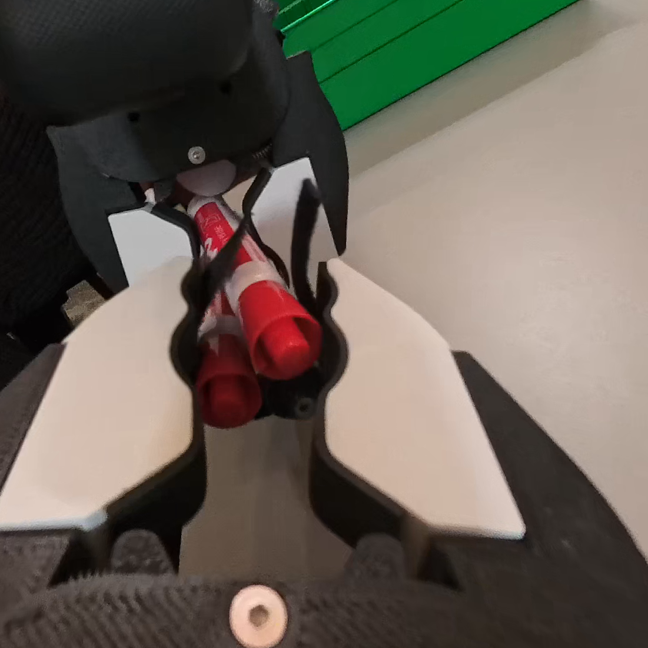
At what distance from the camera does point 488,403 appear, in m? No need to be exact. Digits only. 0.09
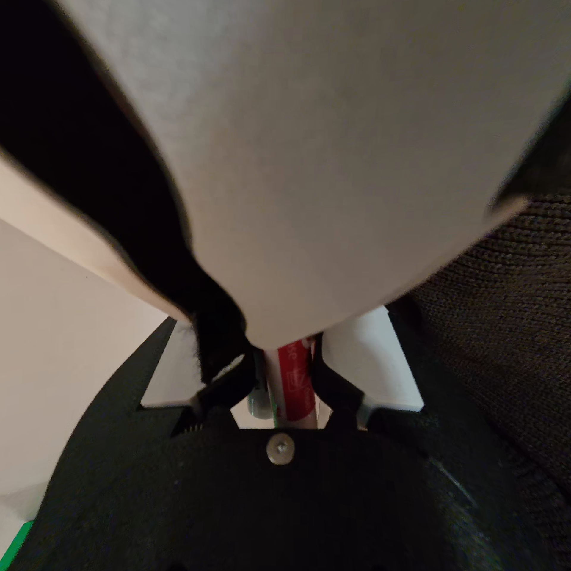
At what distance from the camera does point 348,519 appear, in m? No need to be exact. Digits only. 0.04
